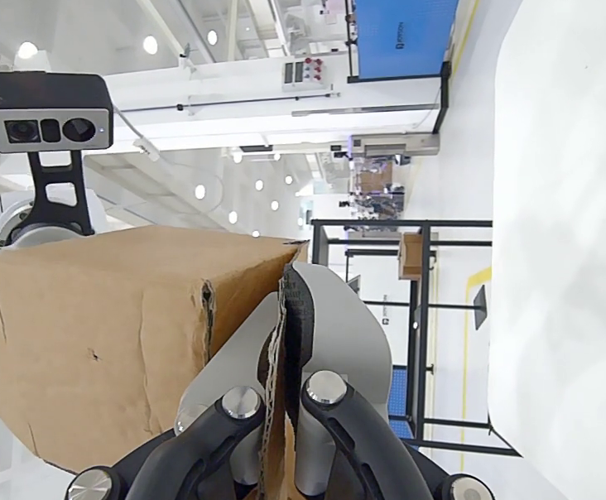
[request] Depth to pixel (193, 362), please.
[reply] 103 millimetres
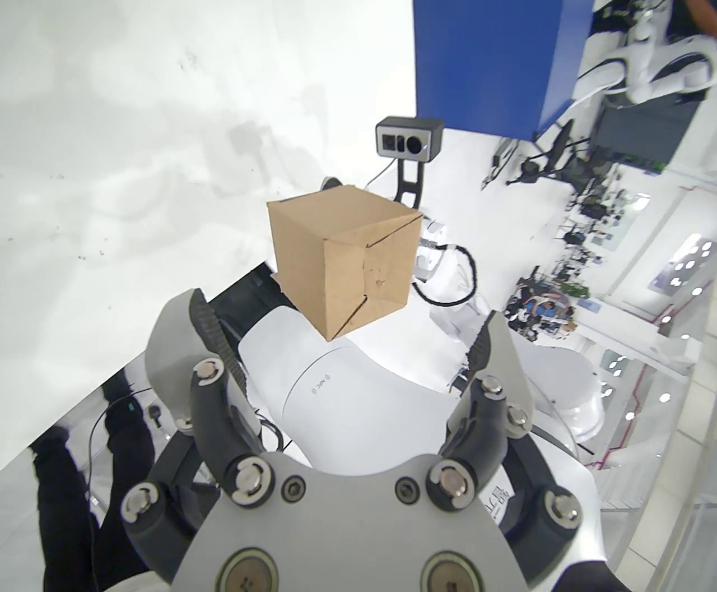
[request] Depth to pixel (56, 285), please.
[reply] 286 millimetres
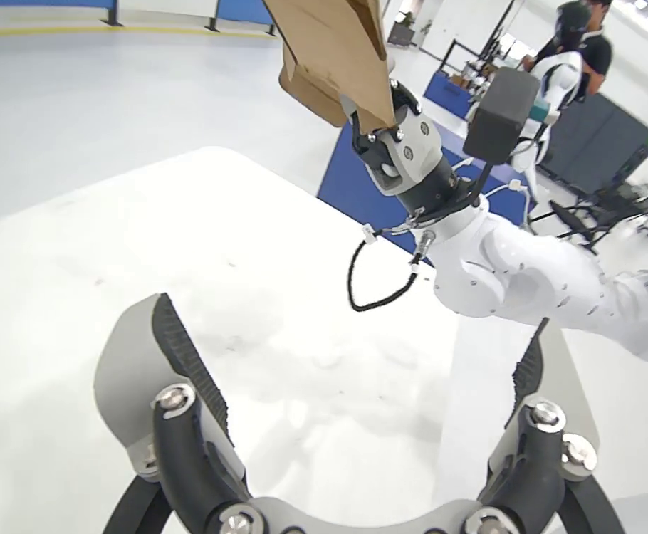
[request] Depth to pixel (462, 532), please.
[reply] 53 millimetres
